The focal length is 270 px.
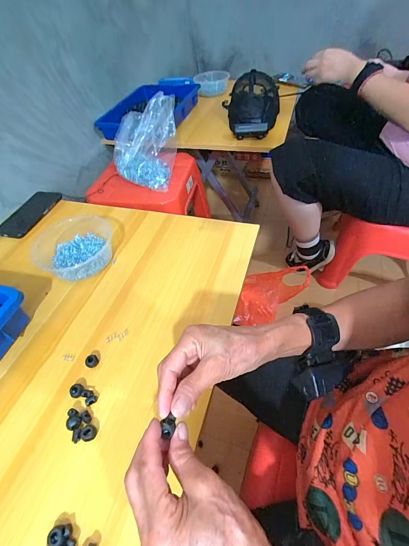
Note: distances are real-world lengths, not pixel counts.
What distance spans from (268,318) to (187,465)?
2.043 ft

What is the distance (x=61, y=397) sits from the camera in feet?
1.167

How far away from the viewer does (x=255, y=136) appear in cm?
70.1

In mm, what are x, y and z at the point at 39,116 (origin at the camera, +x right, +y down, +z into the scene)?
(-373, -354, 618)

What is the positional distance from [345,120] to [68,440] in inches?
32.08

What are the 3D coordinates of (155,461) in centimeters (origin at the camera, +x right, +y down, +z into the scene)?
(-3.9, 15.2, 22.1)

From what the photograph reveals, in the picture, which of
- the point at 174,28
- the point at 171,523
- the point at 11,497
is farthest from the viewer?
the point at 174,28

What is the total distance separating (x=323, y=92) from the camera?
0.676 meters

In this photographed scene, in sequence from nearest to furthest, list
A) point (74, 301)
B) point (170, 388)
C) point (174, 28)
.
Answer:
point (170, 388)
point (74, 301)
point (174, 28)

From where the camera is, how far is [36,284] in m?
0.479

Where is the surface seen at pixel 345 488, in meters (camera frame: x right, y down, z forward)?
(0.129, 0.196, 0.249)

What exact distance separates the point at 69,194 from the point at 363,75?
755 millimetres

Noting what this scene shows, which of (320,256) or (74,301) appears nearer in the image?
(74,301)

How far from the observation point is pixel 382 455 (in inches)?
8.98

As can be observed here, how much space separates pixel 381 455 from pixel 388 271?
0.929 metres

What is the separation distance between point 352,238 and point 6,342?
874 millimetres

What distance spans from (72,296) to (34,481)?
248 millimetres

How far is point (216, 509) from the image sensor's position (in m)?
0.201

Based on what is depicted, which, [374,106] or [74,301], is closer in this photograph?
[74,301]

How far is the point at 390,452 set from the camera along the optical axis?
222 millimetres

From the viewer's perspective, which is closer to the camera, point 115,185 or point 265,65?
point 115,185

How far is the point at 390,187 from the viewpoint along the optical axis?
678 millimetres

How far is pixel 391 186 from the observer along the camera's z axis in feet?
2.220
